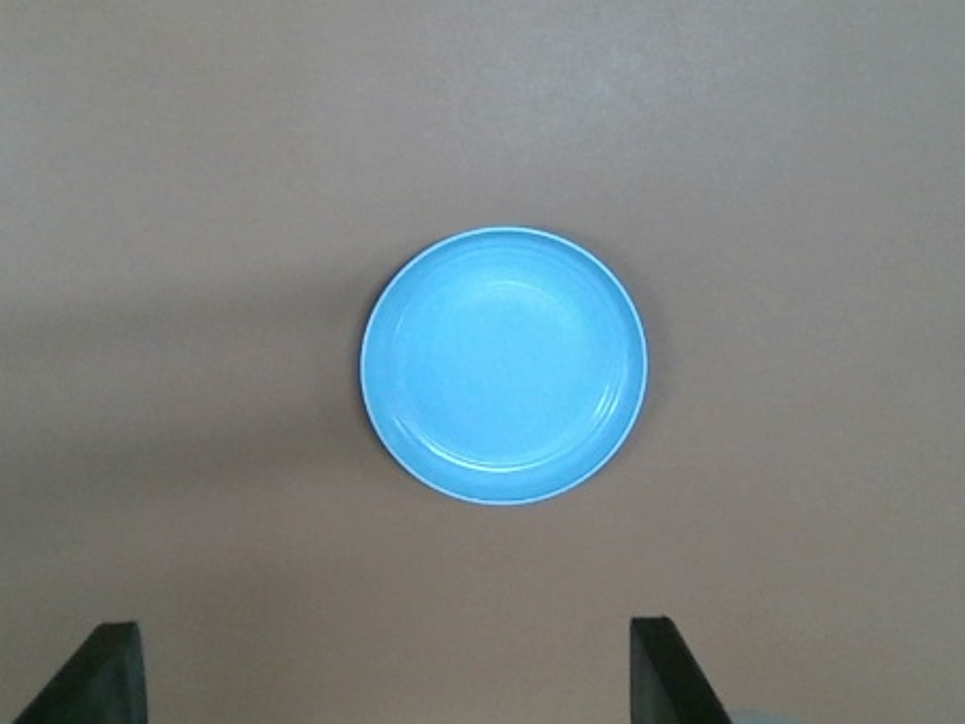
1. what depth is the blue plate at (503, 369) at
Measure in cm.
58.9 cm
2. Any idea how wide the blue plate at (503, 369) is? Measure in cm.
19.8 cm
